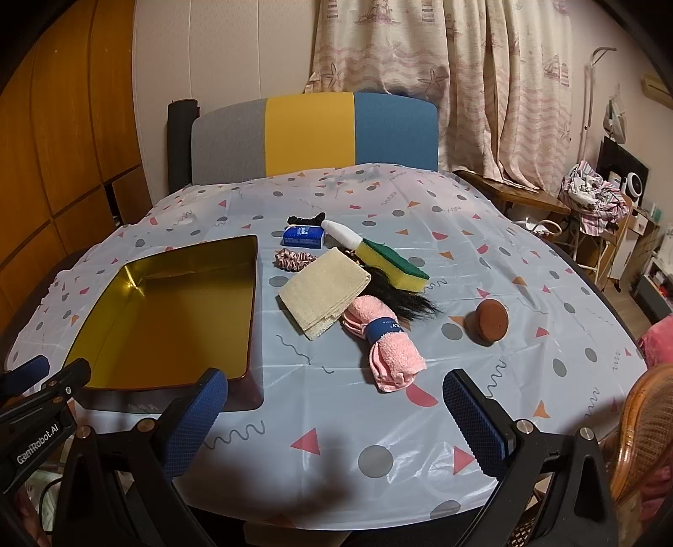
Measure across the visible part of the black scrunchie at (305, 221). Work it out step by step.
Real size ≈ 7.7 cm
Edge pixels: (287, 224), (324, 218)
Size in pixels = √((324 - 287)² + (224 - 218)²) = 37 px
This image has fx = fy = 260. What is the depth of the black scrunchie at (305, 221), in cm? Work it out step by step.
Depth = focal length × real size / size in pixels = 260 × 7.7 / 37 = 54.1 cm
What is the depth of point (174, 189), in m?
1.069
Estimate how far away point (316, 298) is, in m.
0.312
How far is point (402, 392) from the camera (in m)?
0.245
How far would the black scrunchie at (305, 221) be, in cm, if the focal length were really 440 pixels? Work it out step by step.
Depth = focal length × real size / size in pixels = 440 × 7.7 / 37 = 91.6 cm
